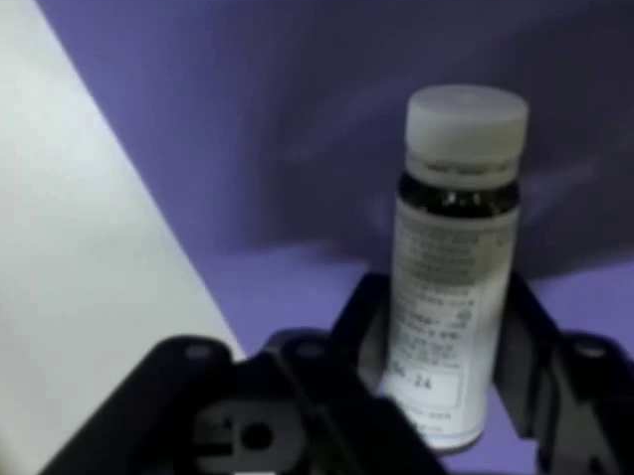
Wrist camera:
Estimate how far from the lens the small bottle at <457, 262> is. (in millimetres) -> 145 millimetres.
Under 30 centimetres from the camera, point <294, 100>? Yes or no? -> Yes.
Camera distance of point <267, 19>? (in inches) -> 5.4 inches.
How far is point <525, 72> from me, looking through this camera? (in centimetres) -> 14.4 centimetres.
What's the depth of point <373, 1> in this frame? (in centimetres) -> 13.6 centimetres.
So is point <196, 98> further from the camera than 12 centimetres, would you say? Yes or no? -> Yes.
